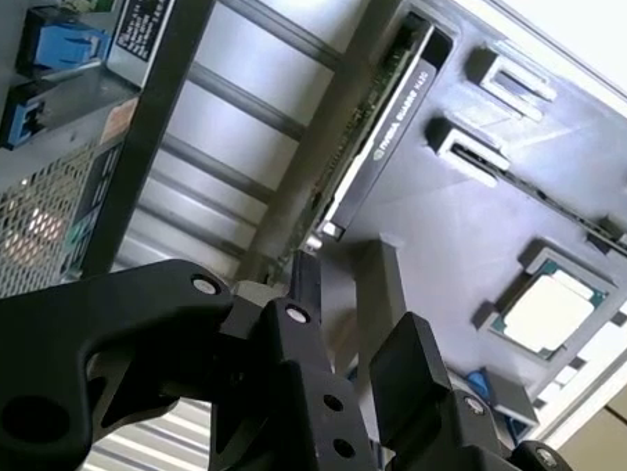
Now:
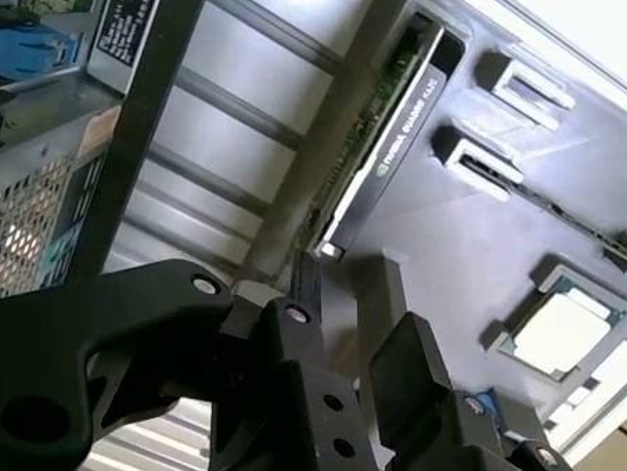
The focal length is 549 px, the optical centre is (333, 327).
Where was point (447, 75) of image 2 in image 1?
[437, 68]
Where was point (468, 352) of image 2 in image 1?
[461, 332]
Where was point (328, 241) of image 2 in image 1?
[329, 221]
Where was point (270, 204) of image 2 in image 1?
[274, 191]
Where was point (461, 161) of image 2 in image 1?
[452, 149]
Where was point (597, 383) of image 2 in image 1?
[583, 362]
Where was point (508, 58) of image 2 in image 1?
[495, 54]
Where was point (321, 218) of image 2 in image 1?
[323, 200]
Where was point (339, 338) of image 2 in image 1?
[339, 318]
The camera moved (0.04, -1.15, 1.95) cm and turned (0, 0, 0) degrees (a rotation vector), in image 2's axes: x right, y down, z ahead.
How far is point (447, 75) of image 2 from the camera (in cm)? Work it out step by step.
In image 1: (437, 68)
Lens distortion: small
With the camera's turn undone = (437, 68) rotated by (0, 0, 0) degrees = (437, 68)
Disparity in x = 437 - 447 = -10 px
Pixels from centre = 437 - 333 = 104 px
Depth = (focal length × move right - pixels from centre × move ahead) / disparity = (549 × 0.04 - 104 × 1.95) / (-10) = (21.96 - 202.8) / (-10) = -180.84 / (-10) = 18.1 cm
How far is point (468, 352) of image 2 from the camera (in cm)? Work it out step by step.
In image 1: (461, 332)
Lens distortion: small
With the camera's turn undone = (461, 332) rotated by (0, 0, 0) degrees = (461, 332)
Disparity in y = 332 - 352 = -20 px
Pixels from centre = 332 - 327 = 5 px
Depth = (focal length × move down - pixels from centre × move ahead) / disparity = (549 × (-1.15) - 5 × 1.95) / (-20) = (-631.35 - 9.75) / (-20) = -641.1 / (-20) = 32.1 cm
